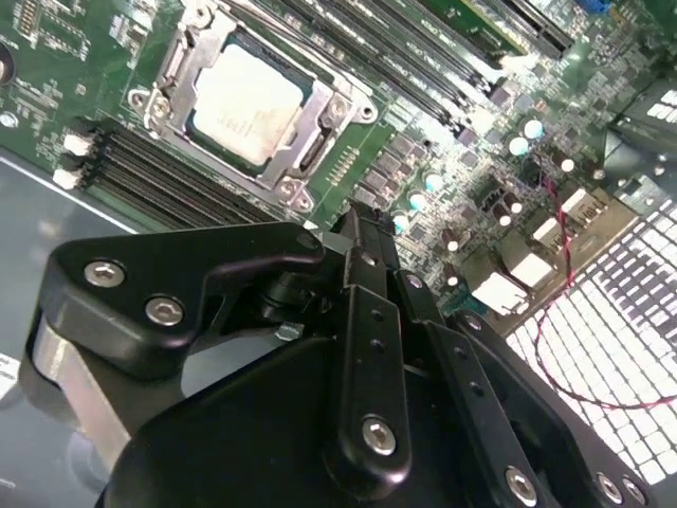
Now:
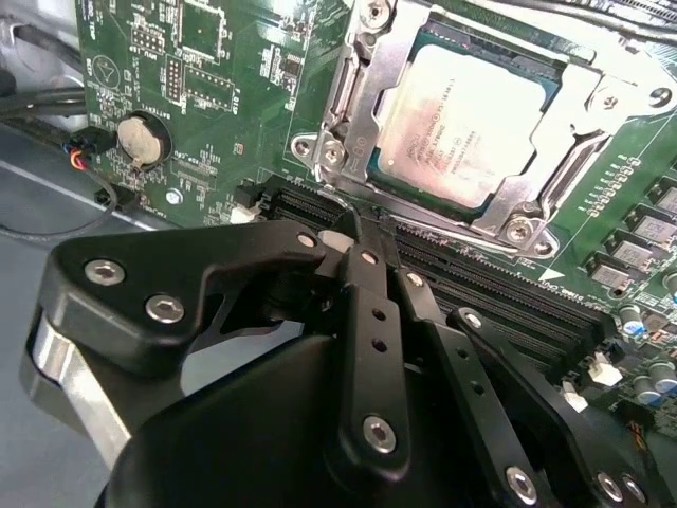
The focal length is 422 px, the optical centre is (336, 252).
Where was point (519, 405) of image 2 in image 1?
on the gripper
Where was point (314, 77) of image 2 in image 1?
[153, 47]
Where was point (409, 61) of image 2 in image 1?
[221, 53]
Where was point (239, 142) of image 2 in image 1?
[82, 84]
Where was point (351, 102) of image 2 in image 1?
[179, 72]
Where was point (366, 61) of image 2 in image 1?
[192, 46]
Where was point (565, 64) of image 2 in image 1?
[314, 79]
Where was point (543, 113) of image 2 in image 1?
[301, 108]
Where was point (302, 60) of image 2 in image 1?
[145, 33]
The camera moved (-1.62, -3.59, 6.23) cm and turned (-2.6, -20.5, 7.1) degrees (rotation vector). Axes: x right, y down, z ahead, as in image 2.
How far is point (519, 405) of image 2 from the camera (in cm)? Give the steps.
Same point in image 1: it moves with the camera, so can't triangulate
Estimated depth ≈ 9.8 cm
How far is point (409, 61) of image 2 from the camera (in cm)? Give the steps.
Same point in image 1: (221, 53)
Lens distortion: small
Without the rotation = (221, 53) rotated by (2.6, 20.5, -7.1) degrees = (349, 44)
Parallax in x = 349 - 409 = -60 px
Pixels from centre = 349 - 336 = 13 px
Depth = (focal length * move right - pixels from centre * move ahead) / parallax = (422 * (-1.62) - 13 * 6.23) / (-60) = (-683.64 - 80.99) / (-60) = -764.63 / (-60) = 12.7 cm
